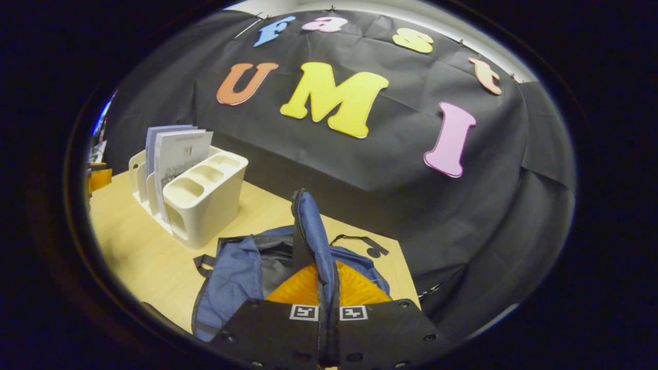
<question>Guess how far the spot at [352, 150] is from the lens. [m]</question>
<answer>Its depth is about 0.545 metres.</answer>
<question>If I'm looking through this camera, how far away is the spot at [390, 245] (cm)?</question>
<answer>Estimated at 61.3 centimetres.</answer>
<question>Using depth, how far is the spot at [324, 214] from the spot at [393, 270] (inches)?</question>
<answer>It comes to 14.2 inches.</answer>
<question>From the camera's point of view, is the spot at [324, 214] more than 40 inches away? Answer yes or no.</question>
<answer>no</answer>
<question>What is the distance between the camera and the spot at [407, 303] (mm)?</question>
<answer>Close to 63 millimetres.</answer>
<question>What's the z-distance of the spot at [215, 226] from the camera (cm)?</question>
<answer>That's 34.1 centimetres.</answer>
